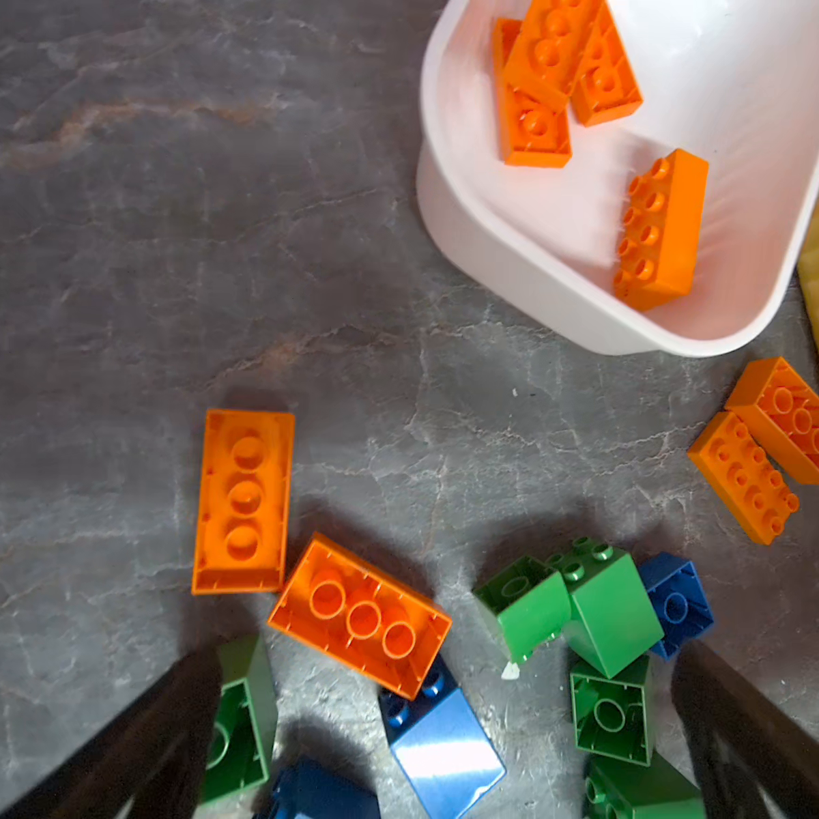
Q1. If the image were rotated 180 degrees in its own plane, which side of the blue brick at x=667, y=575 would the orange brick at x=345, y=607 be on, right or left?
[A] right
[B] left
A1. A

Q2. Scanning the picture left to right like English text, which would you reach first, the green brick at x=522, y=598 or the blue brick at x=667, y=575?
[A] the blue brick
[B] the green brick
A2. B

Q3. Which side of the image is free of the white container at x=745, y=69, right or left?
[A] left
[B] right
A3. A

